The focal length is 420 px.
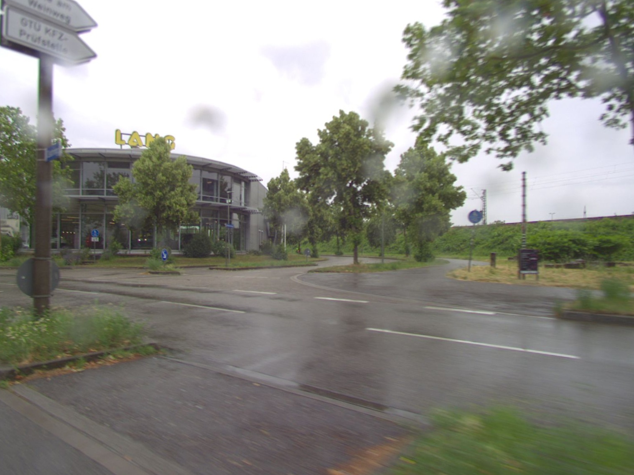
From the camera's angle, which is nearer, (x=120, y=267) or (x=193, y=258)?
(x=120, y=267)

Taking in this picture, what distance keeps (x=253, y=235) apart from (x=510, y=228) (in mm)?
39933

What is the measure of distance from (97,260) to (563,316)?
113 feet

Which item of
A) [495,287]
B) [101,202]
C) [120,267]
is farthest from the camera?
[101,202]

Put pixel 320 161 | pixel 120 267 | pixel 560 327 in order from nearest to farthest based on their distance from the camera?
pixel 560 327
pixel 320 161
pixel 120 267

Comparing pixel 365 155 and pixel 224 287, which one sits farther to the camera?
pixel 365 155

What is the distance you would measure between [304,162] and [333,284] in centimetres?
1045

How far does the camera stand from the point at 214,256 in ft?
131

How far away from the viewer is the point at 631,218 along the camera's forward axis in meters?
52.9

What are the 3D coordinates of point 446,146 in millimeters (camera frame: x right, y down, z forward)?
(4386, -3018, 14711)

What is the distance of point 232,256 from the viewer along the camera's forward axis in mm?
40130

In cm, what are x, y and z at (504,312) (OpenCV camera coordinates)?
(377, 147, 883)

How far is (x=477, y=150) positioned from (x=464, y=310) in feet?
25.7

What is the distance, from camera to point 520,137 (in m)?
13.2

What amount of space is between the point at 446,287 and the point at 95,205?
115 feet

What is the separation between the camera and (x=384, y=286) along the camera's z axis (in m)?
14.1

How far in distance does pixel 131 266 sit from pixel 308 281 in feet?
65.0

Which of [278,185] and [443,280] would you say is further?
[278,185]

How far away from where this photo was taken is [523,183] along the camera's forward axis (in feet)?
52.1

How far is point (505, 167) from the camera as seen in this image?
13725 millimetres

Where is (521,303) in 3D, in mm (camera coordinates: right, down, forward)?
(4667, 1472, 10055)

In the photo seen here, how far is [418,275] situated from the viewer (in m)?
18.6

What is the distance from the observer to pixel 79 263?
31.7 metres
